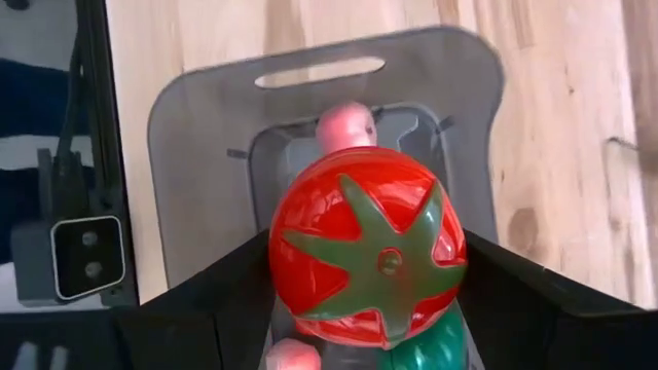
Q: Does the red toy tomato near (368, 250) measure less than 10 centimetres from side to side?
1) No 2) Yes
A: 2
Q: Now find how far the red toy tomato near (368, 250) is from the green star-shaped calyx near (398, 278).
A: 1.0 centimetres.
